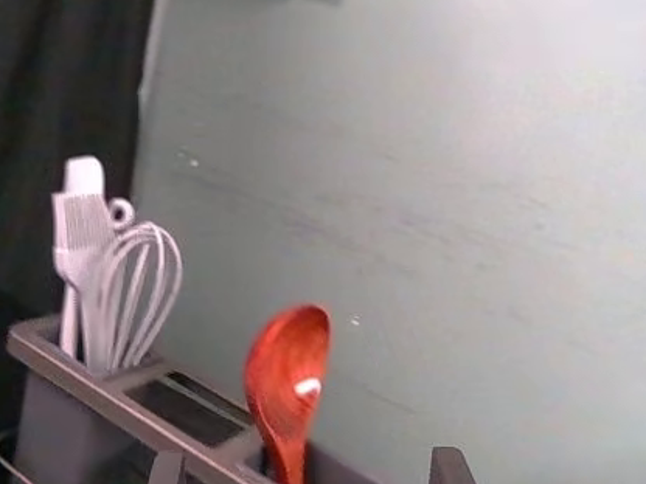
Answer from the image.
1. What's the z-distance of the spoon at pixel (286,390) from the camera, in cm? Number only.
29.9
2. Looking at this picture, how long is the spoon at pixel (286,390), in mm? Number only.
81
